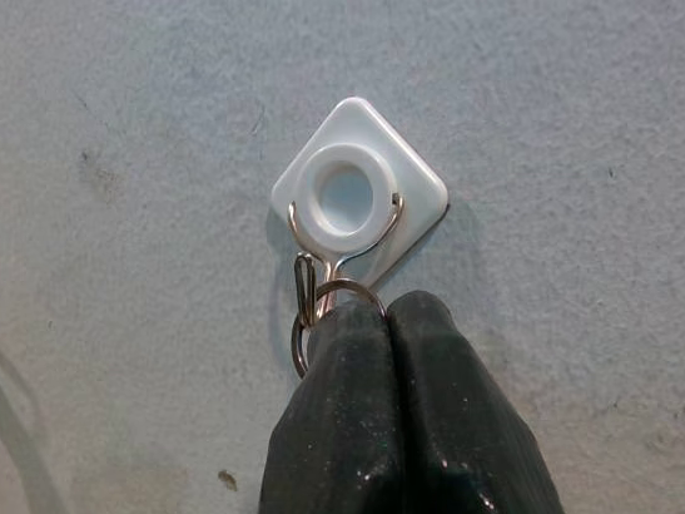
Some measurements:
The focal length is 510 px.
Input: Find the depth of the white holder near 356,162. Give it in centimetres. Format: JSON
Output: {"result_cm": 14.1}
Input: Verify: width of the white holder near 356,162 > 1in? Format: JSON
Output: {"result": true}
